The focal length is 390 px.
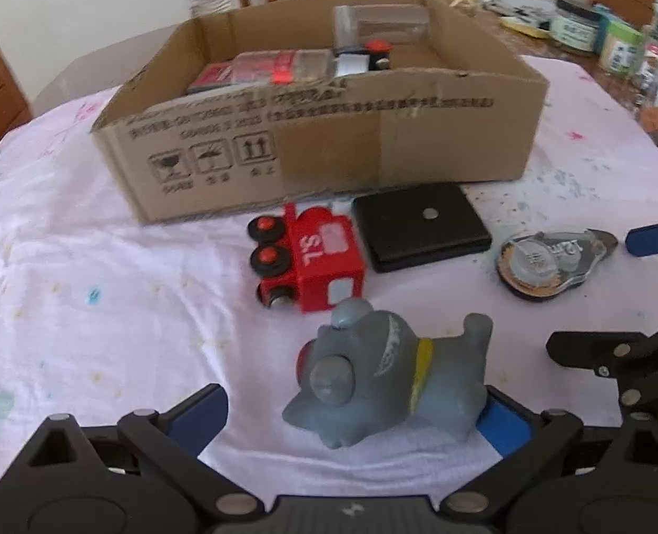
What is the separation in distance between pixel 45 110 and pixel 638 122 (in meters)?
0.73

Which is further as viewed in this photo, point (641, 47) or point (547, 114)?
point (641, 47)

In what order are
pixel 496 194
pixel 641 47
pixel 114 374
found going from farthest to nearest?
pixel 641 47 → pixel 496 194 → pixel 114 374

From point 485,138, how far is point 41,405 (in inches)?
11.25

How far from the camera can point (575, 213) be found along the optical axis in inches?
8.56

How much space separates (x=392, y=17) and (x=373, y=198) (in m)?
0.23

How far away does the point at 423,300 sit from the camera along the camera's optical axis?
0.607 ft

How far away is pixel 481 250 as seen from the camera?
20.1 cm

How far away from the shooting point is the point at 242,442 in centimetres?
14.6

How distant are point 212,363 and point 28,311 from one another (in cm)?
14.2

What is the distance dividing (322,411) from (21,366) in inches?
7.32

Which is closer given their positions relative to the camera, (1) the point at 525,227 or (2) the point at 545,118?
(1) the point at 525,227

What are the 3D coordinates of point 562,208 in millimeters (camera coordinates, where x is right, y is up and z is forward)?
(150, 41, 221)

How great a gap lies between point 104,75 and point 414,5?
430mm

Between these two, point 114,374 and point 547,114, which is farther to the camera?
point 547,114

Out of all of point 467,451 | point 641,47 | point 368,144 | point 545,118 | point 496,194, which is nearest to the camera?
point 467,451

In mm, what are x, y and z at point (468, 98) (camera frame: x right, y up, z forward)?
(70, 89, 181)

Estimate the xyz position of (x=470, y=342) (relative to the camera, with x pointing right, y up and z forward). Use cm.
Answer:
(4.8, -2.5, 12.5)

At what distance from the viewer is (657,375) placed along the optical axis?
8.7 cm

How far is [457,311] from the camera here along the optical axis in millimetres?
180

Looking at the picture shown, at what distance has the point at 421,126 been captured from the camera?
19.4 cm

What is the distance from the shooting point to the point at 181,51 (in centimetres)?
30.1

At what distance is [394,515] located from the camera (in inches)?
2.10
